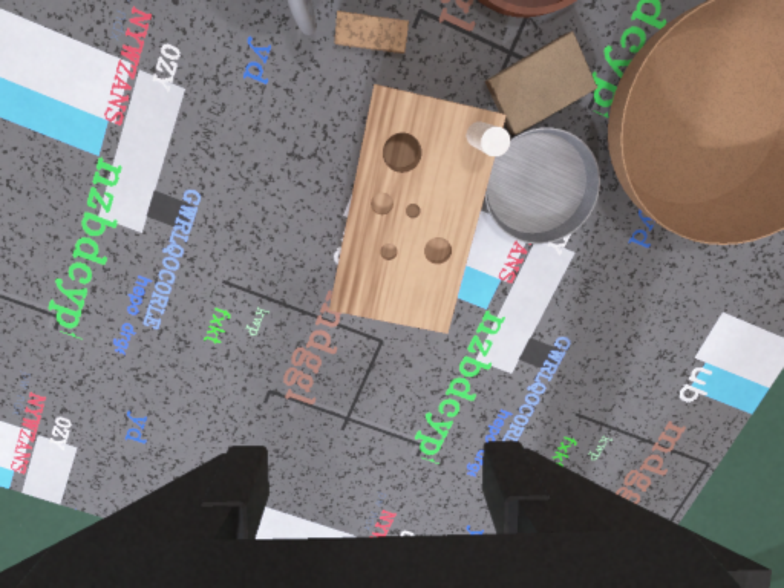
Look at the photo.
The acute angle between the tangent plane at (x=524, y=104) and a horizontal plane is 0 deg.
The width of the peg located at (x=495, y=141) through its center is 1.7 cm.
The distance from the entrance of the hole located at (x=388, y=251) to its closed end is 0.7 cm.
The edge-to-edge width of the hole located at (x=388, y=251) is 1.2 cm.
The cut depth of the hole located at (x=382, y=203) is 0.5 cm.
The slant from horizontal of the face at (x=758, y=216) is 78 deg.
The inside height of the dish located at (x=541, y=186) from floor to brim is 1.8 cm.
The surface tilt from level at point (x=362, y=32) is 0 deg.
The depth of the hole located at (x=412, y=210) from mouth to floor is 0.8 cm.
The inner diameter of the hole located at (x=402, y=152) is 2.7 cm.
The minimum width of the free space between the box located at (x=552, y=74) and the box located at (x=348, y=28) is 6.5 cm.
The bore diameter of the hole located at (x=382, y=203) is 1.6 cm.
